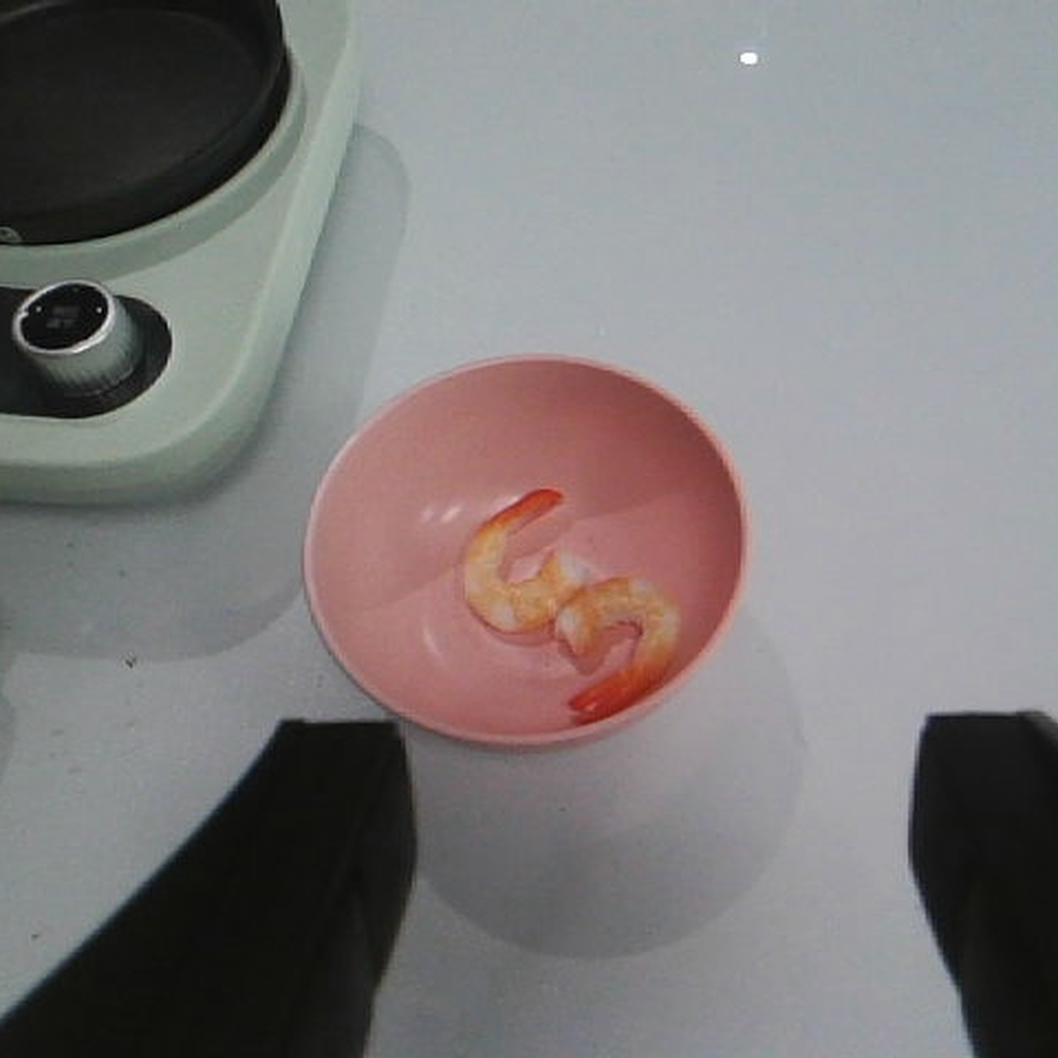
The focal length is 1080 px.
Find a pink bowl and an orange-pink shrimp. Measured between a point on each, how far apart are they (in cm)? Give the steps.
Pink bowl: pixel (481, 435), depth ~ 37.3 cm
Orange-pink shrimp: pixel (624, 600), depth ~ 36.9 cm
Difference in the image plane ~ 7.5 cm
Depth difference = 37.3 - 36.9 = 0.4 cm
Distance = sqrt(difference in the image plane**2 + depth difference**2) = sqrt(7.5**2 + 0.4**2) = 7.5 cm
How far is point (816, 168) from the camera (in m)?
0.50
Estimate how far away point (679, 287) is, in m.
0.46
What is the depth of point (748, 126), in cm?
51.2
